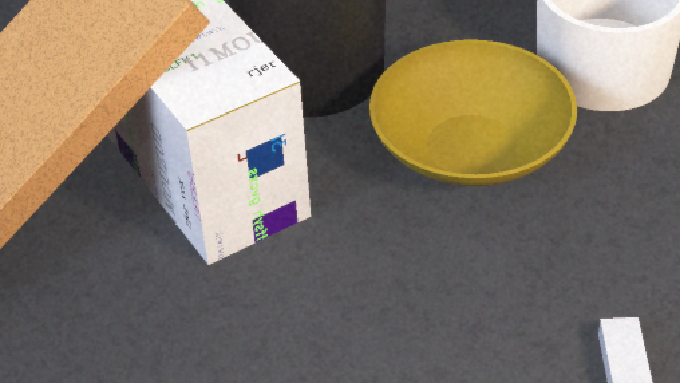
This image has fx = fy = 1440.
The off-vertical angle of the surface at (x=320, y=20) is 2°.
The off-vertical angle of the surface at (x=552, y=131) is 45°.
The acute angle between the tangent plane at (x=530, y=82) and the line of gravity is 41°.
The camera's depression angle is 45°.
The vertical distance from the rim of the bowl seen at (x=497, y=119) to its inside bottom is 2.4 cm.
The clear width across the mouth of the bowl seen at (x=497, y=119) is 8.6 cm.
